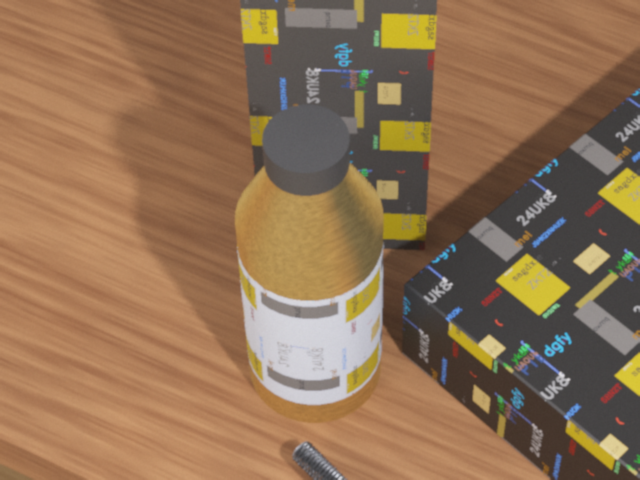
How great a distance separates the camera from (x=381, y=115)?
0.68 m

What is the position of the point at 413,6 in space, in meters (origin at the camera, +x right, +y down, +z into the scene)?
(0.034, -0.084, 0.632)

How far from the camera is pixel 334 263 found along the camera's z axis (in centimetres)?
62.3

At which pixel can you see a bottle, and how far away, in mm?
(311, 270), 622 mm

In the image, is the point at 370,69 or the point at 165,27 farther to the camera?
the point at 165,27

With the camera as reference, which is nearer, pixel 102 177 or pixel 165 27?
pixel 102 177

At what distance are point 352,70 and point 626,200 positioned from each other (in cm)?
12.8

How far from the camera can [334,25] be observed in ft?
2.11

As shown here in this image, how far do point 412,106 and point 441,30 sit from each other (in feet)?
0.53

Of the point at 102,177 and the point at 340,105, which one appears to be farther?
the point at 102,177

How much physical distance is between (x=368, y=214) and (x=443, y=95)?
19.2cm

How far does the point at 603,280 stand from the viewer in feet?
2.24

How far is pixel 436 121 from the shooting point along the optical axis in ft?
2.62

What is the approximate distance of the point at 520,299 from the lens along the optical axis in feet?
2.23

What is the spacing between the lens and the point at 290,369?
67.8 cm

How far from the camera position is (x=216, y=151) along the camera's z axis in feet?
2.59

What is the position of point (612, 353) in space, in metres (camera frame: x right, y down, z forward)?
(0.110, 0.043, 0.663)
